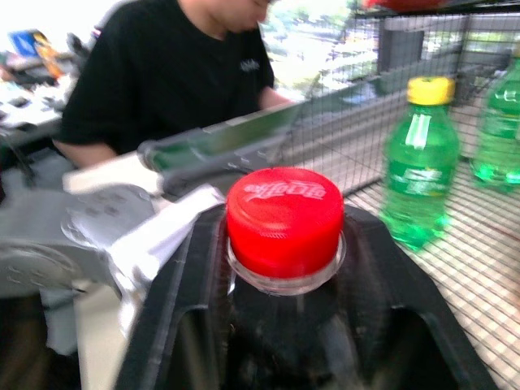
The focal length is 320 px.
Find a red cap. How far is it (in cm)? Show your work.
Location: (284, 210)
Opposite edges: (227, 223), (342, 223)
Span in pixels = 342 - 227 = 115 px
Real span ~ 2.5 cm
Distance from the camera = focal length * real span / span in pixels = 320 * 2.5 / 115 = 7.0 cm
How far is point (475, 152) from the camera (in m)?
0.36
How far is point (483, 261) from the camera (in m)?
0.28
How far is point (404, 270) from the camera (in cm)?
6.4
